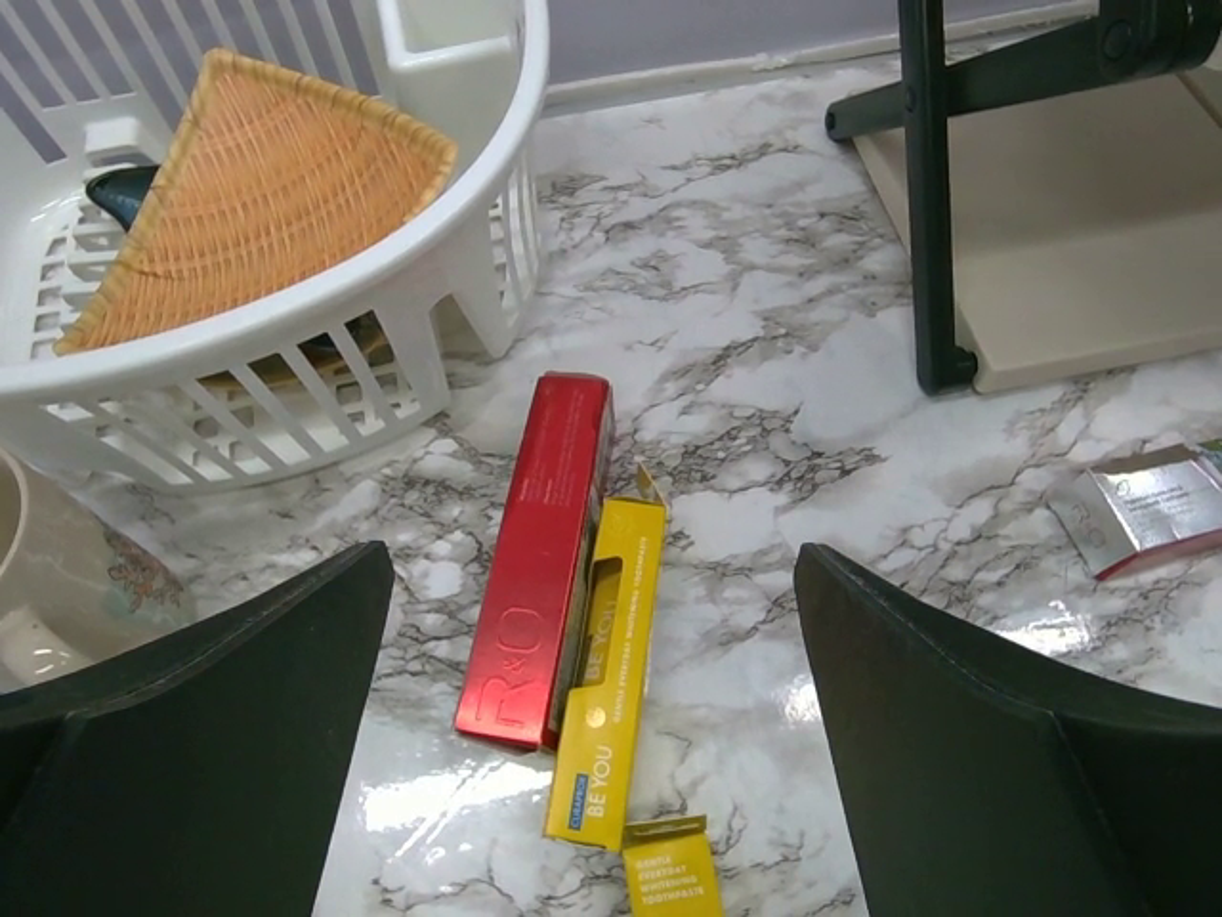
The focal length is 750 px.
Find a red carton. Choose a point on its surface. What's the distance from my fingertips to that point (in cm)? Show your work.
Where the fingertips would meet: pixel (584, 562), depth ~ 14.9 cm
Red carton: pixel (527, 631), depth ~ 34.1 cm
Ahead = object depth - fingertip depth = 34.1 - 14.9 = 19.2 cm
Right of the fingertips ~ -3.4 cm
Down from the fingertips ~ 5.6 cm
Total distance = sqrt(ahead**2 + right**2 + down**2) = sqrt(19.2**2 + (-3.4)**2 + 5.6**2) = 20.3 cm
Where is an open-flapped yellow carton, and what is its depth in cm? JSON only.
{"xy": [587, 810], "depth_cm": 31.6}
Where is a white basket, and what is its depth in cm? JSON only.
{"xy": [96, 71], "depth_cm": 47.7}
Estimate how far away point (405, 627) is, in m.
0.393
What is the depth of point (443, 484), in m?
0.428
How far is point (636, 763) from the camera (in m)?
0.358
